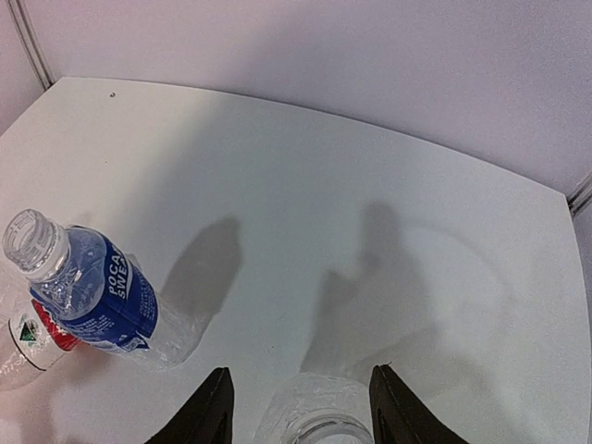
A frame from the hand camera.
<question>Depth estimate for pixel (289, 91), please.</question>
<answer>around 0.474 m</answer>
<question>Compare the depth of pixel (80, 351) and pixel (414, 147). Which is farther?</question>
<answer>pixel (414, 147)</answer>
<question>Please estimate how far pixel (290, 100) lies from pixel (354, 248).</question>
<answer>around 0.277 m</answer>
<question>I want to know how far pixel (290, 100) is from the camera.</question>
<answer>around 0.491 m</answer>
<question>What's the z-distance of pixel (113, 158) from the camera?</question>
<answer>around 0.409 m</answer>
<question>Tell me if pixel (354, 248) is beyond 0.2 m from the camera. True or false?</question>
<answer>true</answer>
